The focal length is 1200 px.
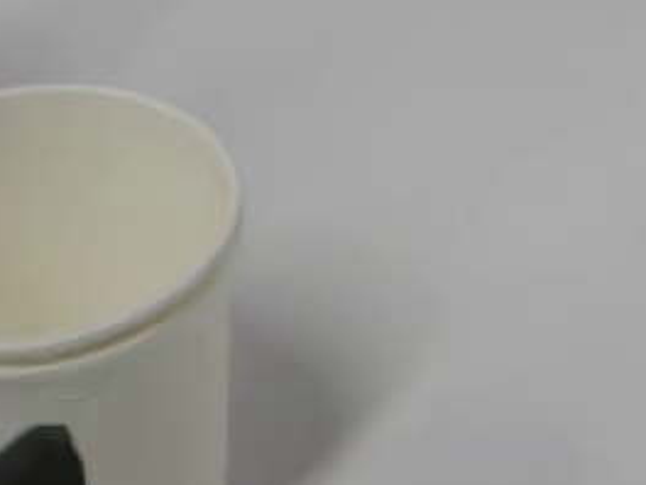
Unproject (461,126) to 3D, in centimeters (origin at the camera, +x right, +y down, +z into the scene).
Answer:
(4.5, -3.8, 38.5)

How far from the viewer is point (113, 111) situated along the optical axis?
0.793ft

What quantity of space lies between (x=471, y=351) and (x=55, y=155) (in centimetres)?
11.7

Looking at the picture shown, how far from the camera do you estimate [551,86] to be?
403 millimetres

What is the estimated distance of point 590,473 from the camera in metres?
0.272

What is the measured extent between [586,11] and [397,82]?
0.090 meters

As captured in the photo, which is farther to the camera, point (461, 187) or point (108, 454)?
point (461, 187)

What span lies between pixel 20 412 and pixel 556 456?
5.22 inches

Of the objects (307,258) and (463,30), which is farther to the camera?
(463,30)

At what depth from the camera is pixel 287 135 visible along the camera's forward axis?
0.382 m

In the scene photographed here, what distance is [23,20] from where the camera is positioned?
0.438 m

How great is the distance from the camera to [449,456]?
0.909 ft

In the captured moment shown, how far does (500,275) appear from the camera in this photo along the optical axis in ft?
1.074

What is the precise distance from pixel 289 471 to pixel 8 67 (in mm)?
202

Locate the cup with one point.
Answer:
(33,322)

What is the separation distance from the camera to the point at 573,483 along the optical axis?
270mm

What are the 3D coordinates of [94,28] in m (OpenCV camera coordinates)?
(-0.081, -0.076, 0.434)
